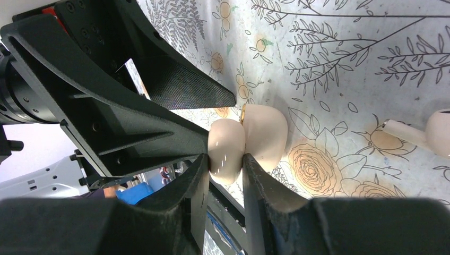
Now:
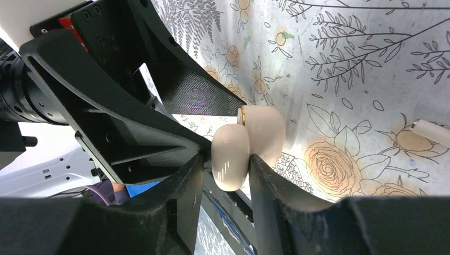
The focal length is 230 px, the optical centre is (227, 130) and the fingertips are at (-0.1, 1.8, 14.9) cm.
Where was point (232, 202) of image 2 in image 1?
[223, 207]
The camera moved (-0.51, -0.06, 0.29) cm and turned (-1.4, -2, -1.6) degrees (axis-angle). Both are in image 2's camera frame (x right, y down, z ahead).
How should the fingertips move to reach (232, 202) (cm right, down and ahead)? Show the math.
Same point in image 1: (223, 207)
Lens distortion: small
With the camera's turn undone = (223, 207) rotated by (1.4, 2, 1.6) degrees = (229, 201)
Disparity in x = 229 - 232 = -3 px, too small to triangulate
Depth by eye ~ 30.6 cm
Right of the camera = (x - centre x) * depth / focal length = (232 - 227) * 30.6 / 230 = 0.7 cm
Down from the camera = (y - centre y) * depth / focal length = (202 - 130) * 30.6 / 230 = 9.6 cm
From the fingertips = (right, down, depth) - fingertips = (0.7, 9.6, 30.6) - (-0.1, 1.8, 14.9) = (0.8, 7.8, 15.7) cm
Between the fingers? no
